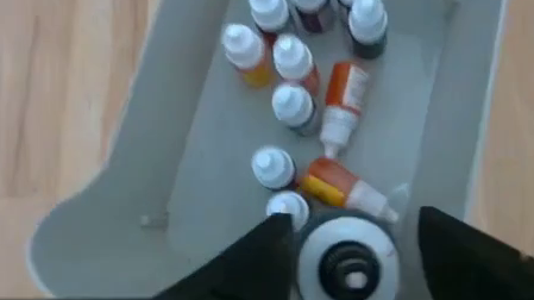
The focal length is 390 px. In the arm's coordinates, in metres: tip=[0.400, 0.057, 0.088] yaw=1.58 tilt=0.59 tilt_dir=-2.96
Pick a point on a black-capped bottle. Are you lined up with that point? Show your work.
Black-capped bottle: pixel (346, 269)
Going straight down, the gripper lands at: (360, 226)
Error right in the image ≈ -0.005 m
Error up in the image ≈ -0.016 m
Image right, in the arm's axes = (cos(yaw), sin(yaw)) = (cos(1.58), sin(1.58)) = (-0.009, 1.000)
Image up, in the arm's axes = (-sin(yaw), cos(yaw)) = (-1.000, -0.009)
Move = error right × image right + error up × image up = -0.005 × (-0.009, 1.000) + (-0.016) × (-1.000, -0.009) = (0.016, -0.005) m
Target = tip + move = (0.400, 0.057) + (0.016, -0.005) = (0.416, 0.052) m
Length of the move = √(0.016² + (-0.005)²) = 0.017 m
Lined up (within 0.02 m)? 0.017 < 0.02, so yes
